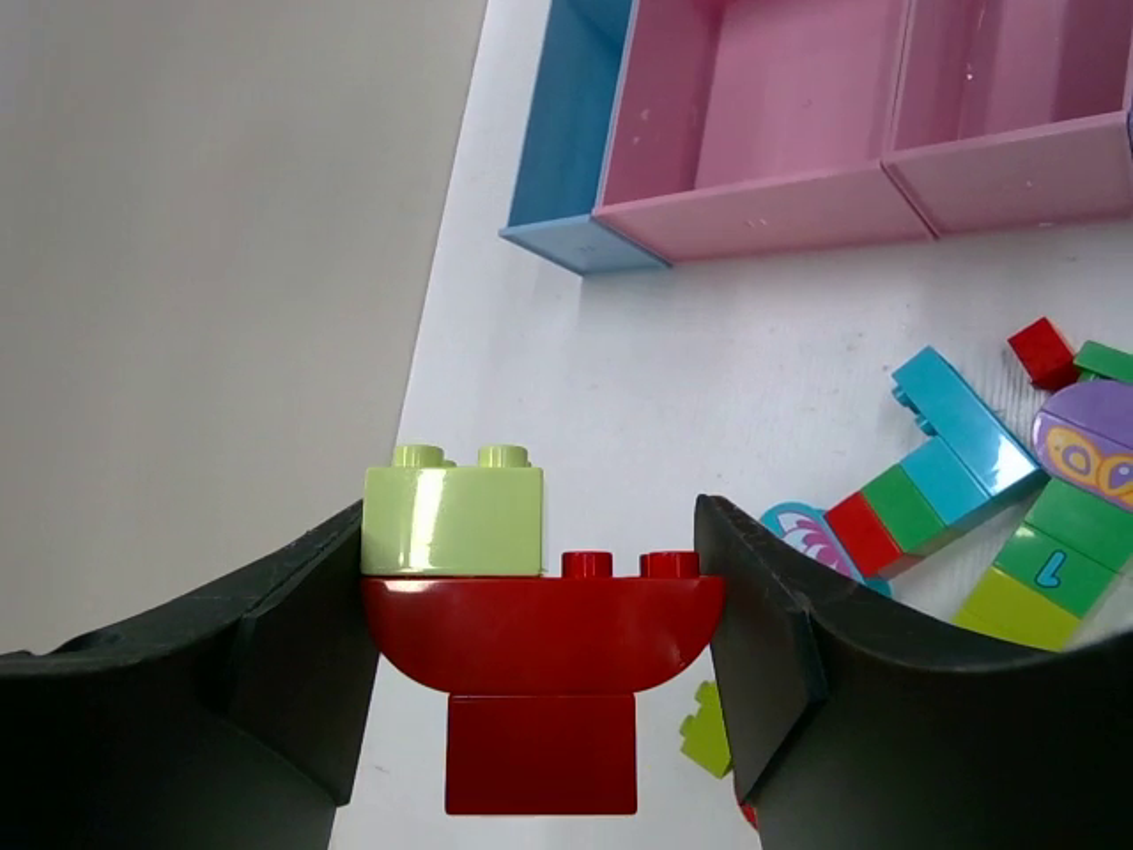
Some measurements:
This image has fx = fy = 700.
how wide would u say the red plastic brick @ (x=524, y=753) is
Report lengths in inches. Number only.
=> 0.8
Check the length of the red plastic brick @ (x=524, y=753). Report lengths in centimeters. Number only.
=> 3.2
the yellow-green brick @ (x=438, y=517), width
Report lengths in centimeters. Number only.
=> 1.9
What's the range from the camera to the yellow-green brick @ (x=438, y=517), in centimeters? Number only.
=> 12.1
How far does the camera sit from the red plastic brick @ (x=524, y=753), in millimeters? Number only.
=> 117
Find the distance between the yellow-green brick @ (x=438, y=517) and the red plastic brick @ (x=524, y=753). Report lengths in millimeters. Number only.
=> 43
